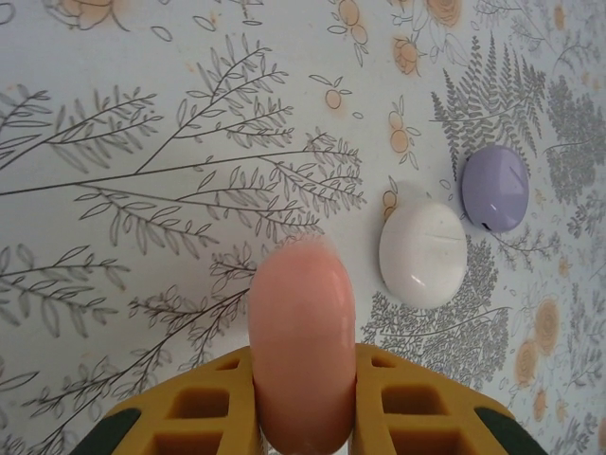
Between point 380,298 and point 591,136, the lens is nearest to point 380,298.
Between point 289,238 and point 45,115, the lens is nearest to point 45,115.
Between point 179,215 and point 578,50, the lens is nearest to point 179,215.
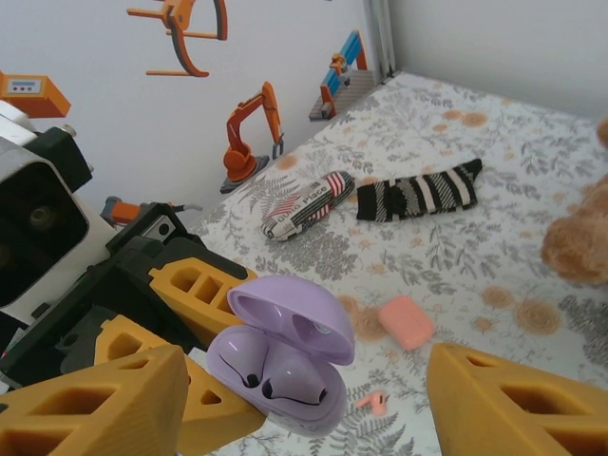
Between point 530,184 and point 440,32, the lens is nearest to point 530,184.
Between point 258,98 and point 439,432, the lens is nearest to point 439,432.
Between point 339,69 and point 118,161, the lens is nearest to point 118,161.
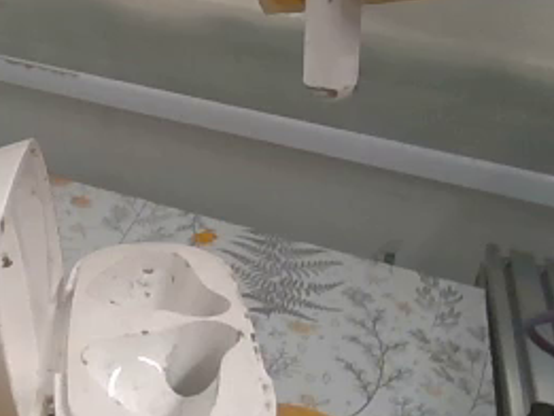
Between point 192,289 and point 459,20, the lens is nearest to point 192,289.
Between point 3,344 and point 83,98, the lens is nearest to point 3,344.
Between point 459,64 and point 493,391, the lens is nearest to point 493,391.
